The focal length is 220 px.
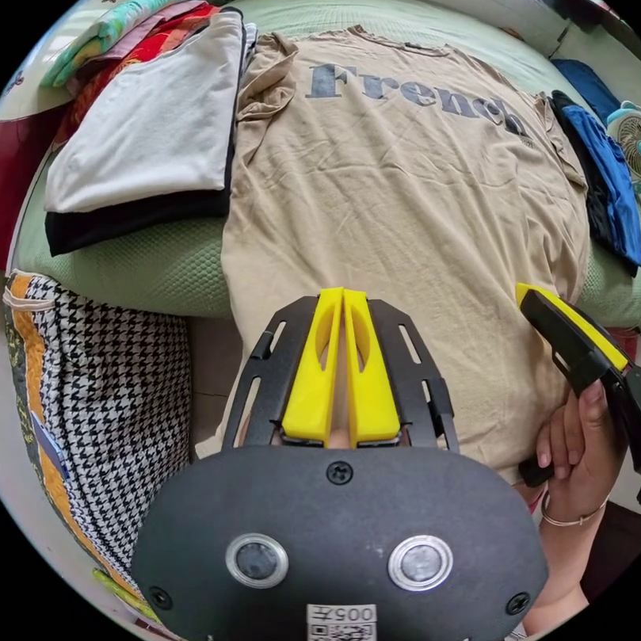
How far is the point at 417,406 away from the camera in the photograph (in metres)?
0.07

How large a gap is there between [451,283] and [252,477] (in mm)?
222

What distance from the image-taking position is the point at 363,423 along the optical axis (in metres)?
0.07

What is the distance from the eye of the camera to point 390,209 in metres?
0.20

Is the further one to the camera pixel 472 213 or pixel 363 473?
pixel 472 213

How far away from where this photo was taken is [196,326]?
0.73 metres

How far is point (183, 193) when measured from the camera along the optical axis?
191mm

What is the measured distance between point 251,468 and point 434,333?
19.0 cm

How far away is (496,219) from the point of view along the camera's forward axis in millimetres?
188

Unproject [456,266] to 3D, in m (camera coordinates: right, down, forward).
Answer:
(0.140, -0.054, 0.196)

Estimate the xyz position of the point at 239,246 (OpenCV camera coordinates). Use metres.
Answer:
(-0.080, -0.070, 0.203)

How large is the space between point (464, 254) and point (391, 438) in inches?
8.34

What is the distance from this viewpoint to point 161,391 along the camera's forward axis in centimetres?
52.5

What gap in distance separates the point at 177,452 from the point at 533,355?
89.3 centimetres

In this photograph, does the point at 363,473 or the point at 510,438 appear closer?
the point at 363,473

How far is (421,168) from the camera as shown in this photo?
20.3 centimetres

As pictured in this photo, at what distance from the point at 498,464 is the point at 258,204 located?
1.273ft

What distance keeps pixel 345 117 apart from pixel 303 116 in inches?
2.17

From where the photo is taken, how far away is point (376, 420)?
6.6 cm

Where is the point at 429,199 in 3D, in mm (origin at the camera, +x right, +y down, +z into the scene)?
(117, -133, 201)

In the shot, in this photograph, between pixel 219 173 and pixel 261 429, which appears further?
pixel 219 173
